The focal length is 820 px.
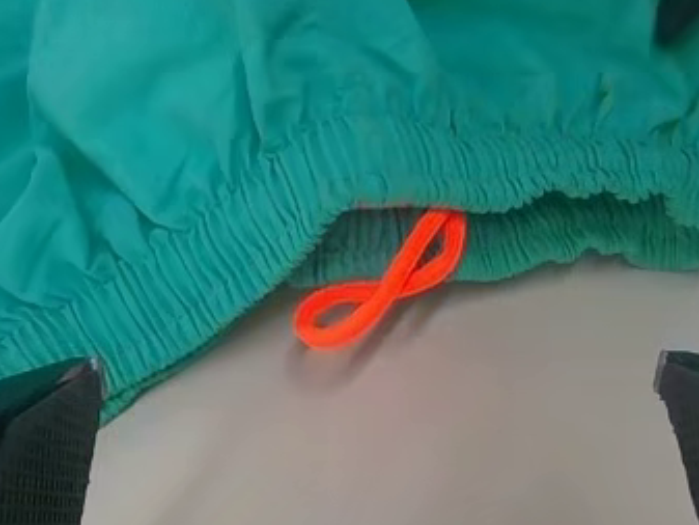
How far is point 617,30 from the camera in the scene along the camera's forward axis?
0.22m

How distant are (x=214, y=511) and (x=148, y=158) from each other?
80 mm

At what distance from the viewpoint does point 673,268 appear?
219 millimetres

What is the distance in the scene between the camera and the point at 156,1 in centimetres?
18.6

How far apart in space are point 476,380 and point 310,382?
0.132 ft

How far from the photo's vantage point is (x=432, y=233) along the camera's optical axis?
7.52 inches

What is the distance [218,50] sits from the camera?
0.609 feet

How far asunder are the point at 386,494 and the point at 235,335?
57 mm

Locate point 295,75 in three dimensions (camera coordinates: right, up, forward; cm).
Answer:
(-1.2, 4.1, 18.4)

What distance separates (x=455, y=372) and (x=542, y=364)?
0.02m

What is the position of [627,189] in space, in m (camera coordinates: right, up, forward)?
(0.067, 0.017, 0.201)

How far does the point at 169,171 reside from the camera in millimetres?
184

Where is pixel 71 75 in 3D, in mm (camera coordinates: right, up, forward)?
(-63, 42, 184)

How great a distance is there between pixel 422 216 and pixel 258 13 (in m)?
0.06

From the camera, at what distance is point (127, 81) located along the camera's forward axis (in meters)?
0.18

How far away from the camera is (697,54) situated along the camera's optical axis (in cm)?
22.3

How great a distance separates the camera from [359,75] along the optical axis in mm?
186

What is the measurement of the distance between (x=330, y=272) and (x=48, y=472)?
4.83 inches
